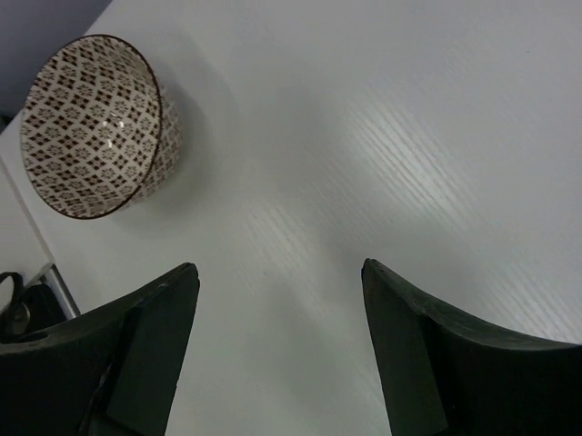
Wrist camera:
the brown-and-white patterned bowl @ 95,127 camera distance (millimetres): 274
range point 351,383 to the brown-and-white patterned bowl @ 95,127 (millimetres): 262
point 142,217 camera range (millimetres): 283
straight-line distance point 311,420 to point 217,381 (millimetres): 72
